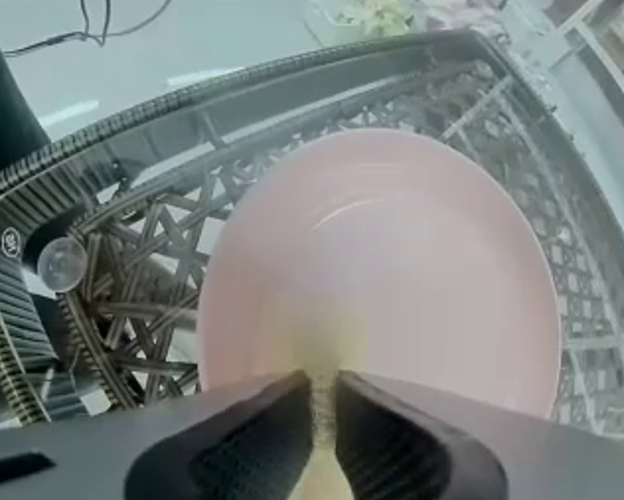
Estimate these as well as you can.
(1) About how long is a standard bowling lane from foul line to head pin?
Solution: It is about 18.3 metres, or 60 feet, long.
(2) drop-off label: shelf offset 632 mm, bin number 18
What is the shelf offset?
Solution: The shelf offset is 632 mm.
(3) Tell me the distance from the camera to the spot at pixel [64, 212]. Answer in a sentence.
Solution: I'd estimate 18.5 centimeters.
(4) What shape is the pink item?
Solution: The pink item is round.
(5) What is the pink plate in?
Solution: A dark woven-style basket.
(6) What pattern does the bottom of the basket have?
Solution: It has an open, criss-crossing lattice pattern.
